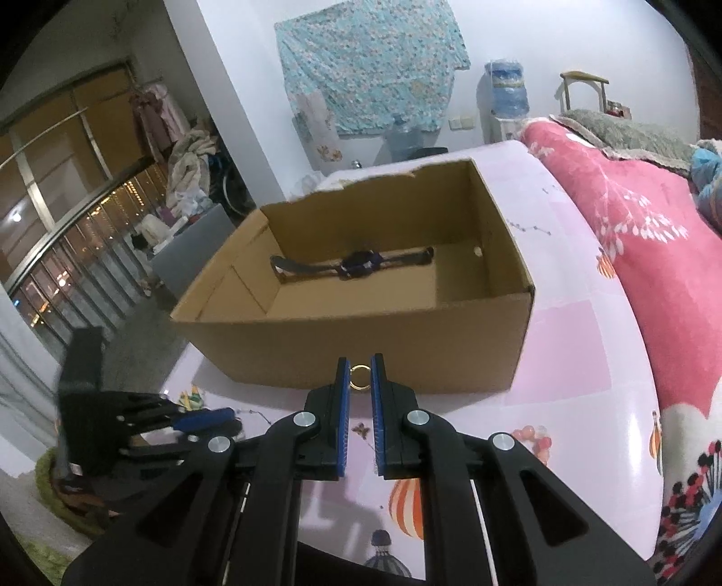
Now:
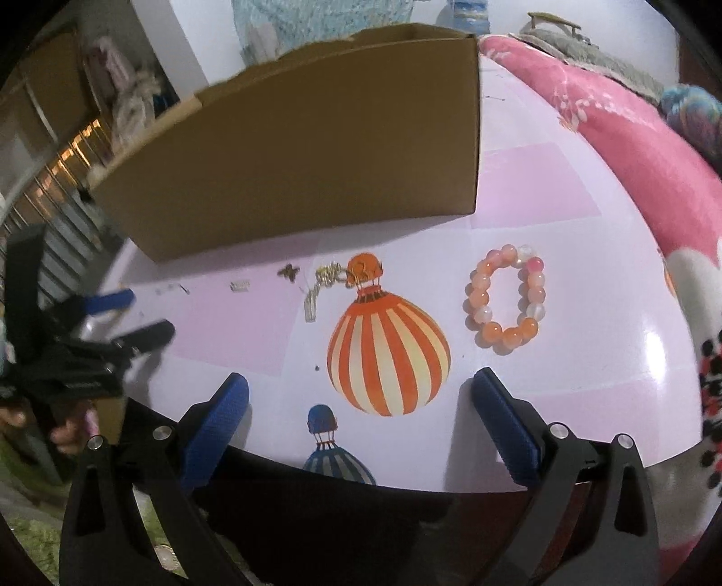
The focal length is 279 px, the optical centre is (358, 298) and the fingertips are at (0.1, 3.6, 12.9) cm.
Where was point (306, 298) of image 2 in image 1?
[375, 456]
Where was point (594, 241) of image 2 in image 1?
[598, 415]
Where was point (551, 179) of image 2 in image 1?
[578, 348]
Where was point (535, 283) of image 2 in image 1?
[541, 457]
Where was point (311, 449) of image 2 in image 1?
[371, 554]
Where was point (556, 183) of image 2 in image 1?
[581, 353]
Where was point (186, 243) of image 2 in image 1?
[266, 380]
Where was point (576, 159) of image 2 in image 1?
[605, 318]
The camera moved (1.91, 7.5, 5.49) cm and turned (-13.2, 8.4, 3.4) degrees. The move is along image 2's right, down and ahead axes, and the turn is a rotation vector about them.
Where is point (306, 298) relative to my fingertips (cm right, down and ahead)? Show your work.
In image 1: (375, 456)
Lens distortion: too large to triangulate
Estimated depth ≈ 16.1 cm
Right of the camera = (x − centre x) × depth / focal length = (306 − 358) × 16.1 / 279 = -3.0 cm
Down from the camera = (y − centre y) × depth / focal length = (298 − 298) × 16.1 / 279 = 0.0 cm
From the fingertips = (right, down, depth) − fingertips = (-3.0, 0.0, 16.1) − (0.1, 3.6, 12.9) = (-3.1, -3.6, 3.2) cm
Would the fingertips close on that exact spot? no
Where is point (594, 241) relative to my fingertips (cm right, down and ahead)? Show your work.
In image 1: (598, 415)
Lens distortion: too large to triangulate
Estimated depth ≈ 11.9 cm
Right of the camera ≈ 14.2 cm
Down from the camera ≈ -3.4 cm
From the fingertips = (right, down, depth) − fingertips = (14.2, -3.4, 11.9) − (0.1, 3.6, 12.9) = (14.1, -7.0, -1.0) cm
Would the fingertips close on that exact spot? no
